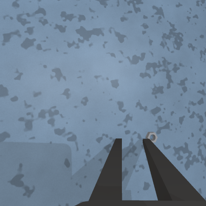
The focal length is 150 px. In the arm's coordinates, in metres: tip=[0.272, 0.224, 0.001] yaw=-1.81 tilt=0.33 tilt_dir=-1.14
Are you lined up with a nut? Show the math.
Nut: at (154, 137)
Going straight down, the gripper lands at: (130, 139)
Offset right in the image ≈ 0.025 m
Offset up in the image ≈ 0.001 m
Image right, in the arm's axes = (cos(yaw), sin(yaw)) = (cos(-1.81), sin(-1.81)) = (-0.237, -0.972)
Image up, in the arm's axes = (-sin(yaw), cos(yaw)) = (0.972, -0.237)
Move = offset right · image right + offset up · image up = 0.025 · (-0.237, -0.972) + 0.001 · (0.972, -0.237) = (-0.005, -0.025) m
Goal = tip + move = (0.272, 0.224) + (-0.005, -0.025) = (0.267, 0.199) m
Length of the move = √((-0.005)² + (-0.025)²) = 0.025 m
Lined up (within 0.02 m)? 0.025 ≥ 0.02, so no
